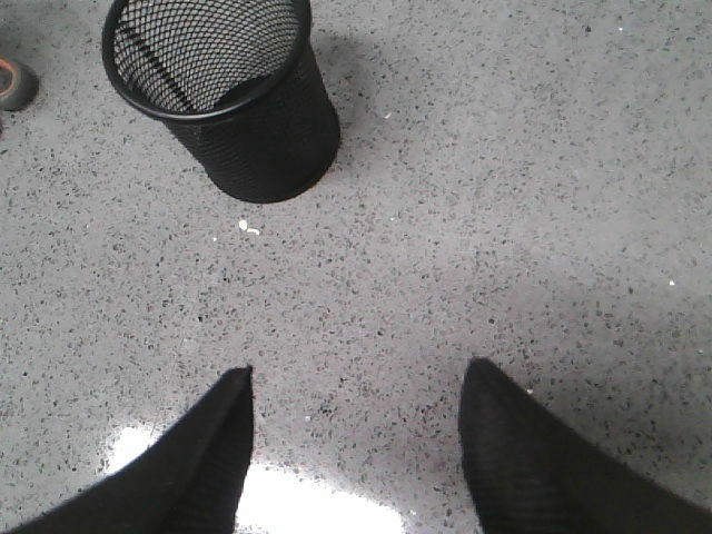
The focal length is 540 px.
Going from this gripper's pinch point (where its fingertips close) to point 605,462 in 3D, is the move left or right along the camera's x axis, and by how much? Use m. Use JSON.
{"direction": "right", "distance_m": 0.033}

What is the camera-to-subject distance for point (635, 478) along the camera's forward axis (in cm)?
7.1

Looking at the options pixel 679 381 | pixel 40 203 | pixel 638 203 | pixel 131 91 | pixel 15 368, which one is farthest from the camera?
pixel 40 203

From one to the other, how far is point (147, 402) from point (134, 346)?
31 mm

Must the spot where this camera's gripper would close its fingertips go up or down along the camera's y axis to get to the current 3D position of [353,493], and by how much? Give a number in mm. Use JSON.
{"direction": "down", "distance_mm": 79}

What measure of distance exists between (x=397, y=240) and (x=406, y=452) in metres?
0.105

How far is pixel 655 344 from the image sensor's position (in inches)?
10.11

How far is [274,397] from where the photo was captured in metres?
0.274

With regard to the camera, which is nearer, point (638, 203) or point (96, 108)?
point (638, 203)

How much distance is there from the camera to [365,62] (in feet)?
1.069

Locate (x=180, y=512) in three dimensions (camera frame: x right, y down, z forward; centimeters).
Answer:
(-2.3, 3.2, 6.9)

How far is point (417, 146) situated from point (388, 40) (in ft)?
0.241

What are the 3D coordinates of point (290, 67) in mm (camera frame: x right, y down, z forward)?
(-27, -74, 216)

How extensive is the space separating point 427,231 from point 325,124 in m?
0.078

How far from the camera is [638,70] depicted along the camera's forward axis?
299mm

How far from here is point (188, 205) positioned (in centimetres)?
31.3

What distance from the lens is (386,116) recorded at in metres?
0.313

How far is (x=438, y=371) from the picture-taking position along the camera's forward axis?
267 mm

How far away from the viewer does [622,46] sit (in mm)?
305

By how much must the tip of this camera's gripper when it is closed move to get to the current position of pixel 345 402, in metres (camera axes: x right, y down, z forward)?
(-0.008, 0.040, 0.151)

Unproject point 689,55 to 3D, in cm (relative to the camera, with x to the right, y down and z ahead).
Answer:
(17.8, -10.9, 29.8)

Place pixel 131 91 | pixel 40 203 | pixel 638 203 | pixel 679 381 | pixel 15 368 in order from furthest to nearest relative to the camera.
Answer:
pixel 40 203, pixel 15 368, pixel 638 203, pixel 679 381, pixel 131 91

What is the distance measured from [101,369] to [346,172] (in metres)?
0.168

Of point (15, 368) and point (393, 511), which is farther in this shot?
point (15, 368)

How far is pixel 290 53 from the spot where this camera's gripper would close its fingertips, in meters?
0.152

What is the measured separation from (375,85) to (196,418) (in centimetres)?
26.5
